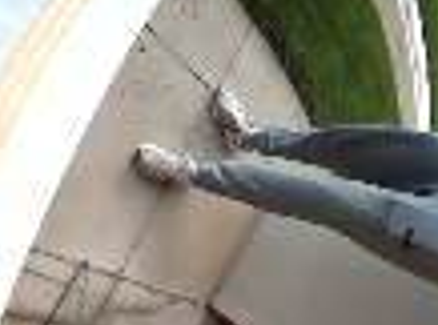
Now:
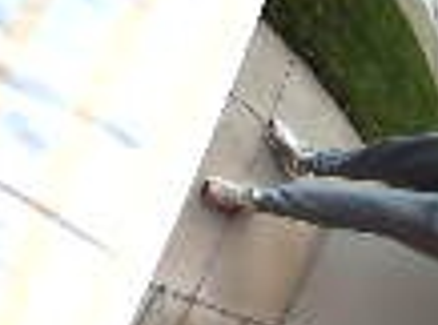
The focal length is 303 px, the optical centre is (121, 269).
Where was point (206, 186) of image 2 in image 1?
[139, 154]
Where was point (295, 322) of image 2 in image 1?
[224, 301]
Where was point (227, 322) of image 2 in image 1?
[153, 299]
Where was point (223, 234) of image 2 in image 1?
[154, 207]
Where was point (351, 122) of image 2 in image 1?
[301, 100]
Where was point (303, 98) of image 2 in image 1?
[255, 70]
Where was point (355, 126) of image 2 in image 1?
[305, 105]
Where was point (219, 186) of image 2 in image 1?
[152, 155]
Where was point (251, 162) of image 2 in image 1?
[190, 131]
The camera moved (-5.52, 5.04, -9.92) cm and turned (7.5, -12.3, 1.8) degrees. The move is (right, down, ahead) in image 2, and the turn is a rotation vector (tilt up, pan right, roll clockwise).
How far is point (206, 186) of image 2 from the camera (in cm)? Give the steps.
Match in image 1: (139, 154)
Lens distortion: too large to triangulate
Depth by eye ~ 107.1 cm
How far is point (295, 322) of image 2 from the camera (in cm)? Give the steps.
Match in image 1: (224, 301)
Lens distortion: too large to triangulate
Depth by eye ~ 146.9 cm
